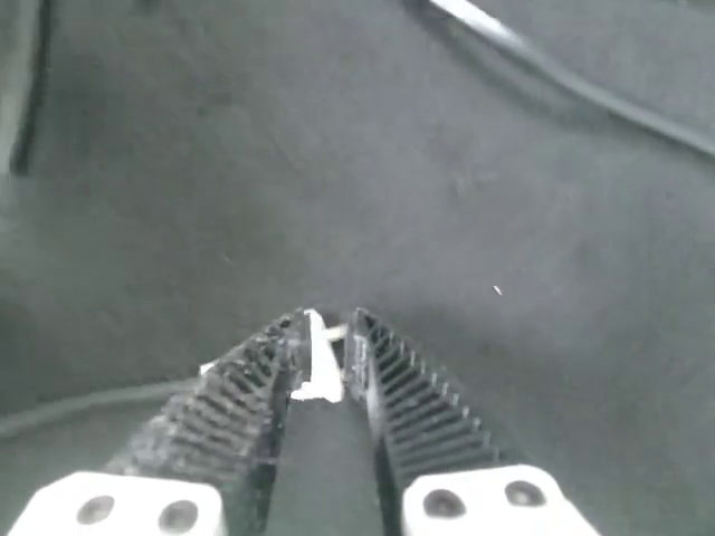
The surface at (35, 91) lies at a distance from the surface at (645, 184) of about 17 centimeters.
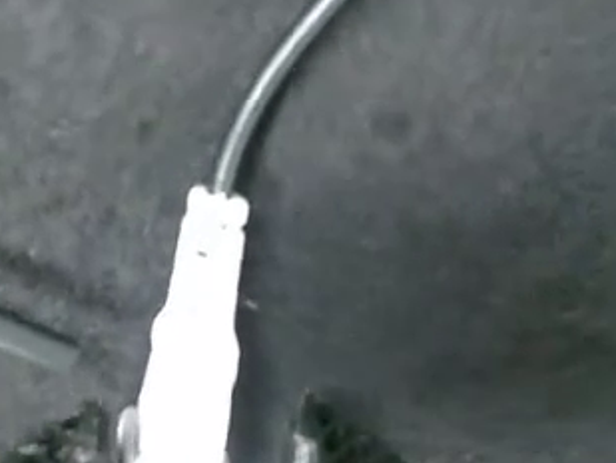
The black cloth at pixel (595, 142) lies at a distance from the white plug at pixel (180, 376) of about 6 centimeters.
